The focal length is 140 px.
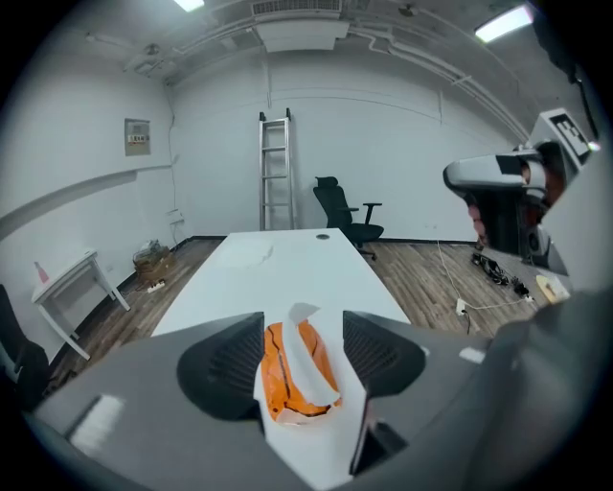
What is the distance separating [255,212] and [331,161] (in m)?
1.220

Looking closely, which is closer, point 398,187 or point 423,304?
point 423,304

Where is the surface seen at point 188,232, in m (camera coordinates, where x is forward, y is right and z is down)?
(2.097, -1.950, -0.185)

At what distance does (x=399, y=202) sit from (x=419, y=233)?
671 millimetres

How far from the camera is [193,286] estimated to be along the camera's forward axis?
35.7 cm

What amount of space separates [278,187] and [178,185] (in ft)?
5.403

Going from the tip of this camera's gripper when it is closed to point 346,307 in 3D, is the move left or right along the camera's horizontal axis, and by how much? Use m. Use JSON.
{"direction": "right", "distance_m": 0.093}

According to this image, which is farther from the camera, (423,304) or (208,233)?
(208,233)

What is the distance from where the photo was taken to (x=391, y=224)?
6.300ft

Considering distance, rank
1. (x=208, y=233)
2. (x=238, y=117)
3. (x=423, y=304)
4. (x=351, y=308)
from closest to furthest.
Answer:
(x=351, y=308) → (x=423, y=304) → (x=238, y=117) → (x=208, y=233)

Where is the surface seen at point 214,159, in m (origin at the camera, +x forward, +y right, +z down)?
(1.629, -1.199, -1.146)

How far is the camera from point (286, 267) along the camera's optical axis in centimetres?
44.6

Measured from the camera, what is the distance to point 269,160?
1.649 meters

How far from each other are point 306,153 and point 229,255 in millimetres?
1610

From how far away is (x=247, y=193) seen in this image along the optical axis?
1830 millimetres

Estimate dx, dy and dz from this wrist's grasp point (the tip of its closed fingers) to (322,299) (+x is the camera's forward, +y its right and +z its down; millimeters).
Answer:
(217, 40, 81)

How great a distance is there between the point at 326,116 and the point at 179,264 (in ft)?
8.655

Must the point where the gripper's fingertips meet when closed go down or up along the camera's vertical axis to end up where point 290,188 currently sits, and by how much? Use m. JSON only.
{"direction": "up", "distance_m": 0.697}

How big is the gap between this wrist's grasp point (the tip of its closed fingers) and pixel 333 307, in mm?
225

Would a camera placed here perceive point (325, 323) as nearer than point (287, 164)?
Yes

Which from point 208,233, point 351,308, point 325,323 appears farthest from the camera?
point 208,233

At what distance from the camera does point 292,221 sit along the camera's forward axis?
1.749 m

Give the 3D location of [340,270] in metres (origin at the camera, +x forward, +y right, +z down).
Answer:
(0.422, 0.116, 0.083)

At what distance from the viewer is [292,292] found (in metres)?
0.349

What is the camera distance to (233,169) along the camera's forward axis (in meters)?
1.690

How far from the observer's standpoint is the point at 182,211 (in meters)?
1.930

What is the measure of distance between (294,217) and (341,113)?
57.52 inches
